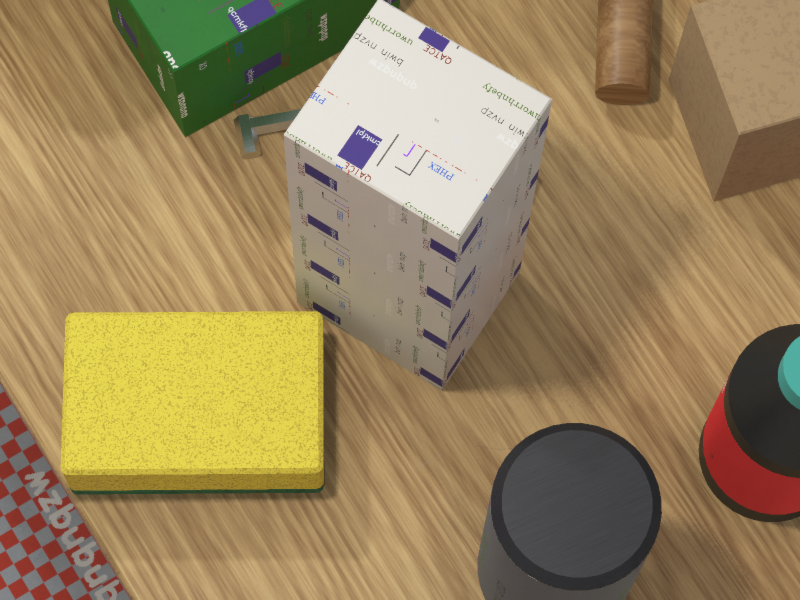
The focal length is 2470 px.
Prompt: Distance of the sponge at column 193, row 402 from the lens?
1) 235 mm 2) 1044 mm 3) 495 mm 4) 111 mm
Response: 2)

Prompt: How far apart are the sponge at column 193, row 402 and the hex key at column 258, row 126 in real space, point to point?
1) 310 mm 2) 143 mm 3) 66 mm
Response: 2)

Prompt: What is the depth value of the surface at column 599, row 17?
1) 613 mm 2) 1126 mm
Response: 2)

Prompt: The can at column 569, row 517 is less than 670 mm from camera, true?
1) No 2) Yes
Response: 1)

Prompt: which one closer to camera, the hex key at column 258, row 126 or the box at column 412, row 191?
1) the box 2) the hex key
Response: 1)

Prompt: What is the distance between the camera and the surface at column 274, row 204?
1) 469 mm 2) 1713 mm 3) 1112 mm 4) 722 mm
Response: 3)

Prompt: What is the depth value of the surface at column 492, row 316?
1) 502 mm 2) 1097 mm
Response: 2)

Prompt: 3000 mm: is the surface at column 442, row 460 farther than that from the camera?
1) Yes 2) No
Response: 2)

